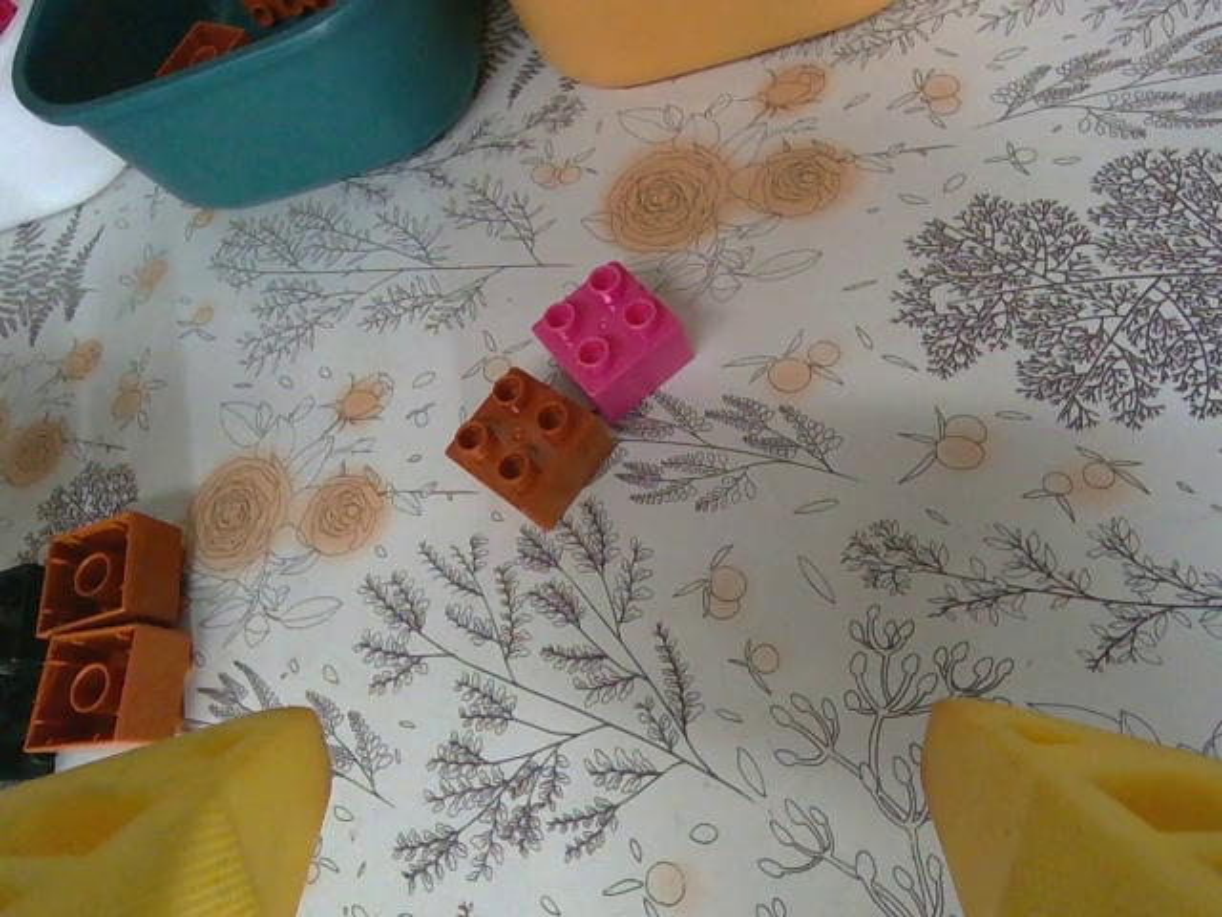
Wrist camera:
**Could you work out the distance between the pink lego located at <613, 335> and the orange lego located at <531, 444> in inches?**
Approximately 1.5 inches.

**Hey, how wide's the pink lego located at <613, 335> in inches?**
Approximately 1.2 inches.

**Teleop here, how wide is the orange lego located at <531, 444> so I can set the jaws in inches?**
I'd say 1.4 inches.

